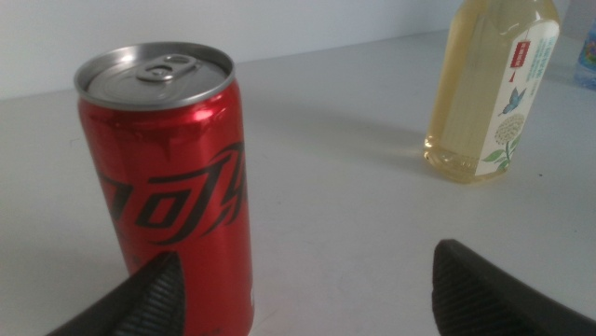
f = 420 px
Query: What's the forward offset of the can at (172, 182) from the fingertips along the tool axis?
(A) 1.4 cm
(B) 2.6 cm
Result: B
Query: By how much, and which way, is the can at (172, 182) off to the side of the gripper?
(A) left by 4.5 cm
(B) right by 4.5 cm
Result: A
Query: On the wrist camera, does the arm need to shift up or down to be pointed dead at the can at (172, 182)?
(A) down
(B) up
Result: B
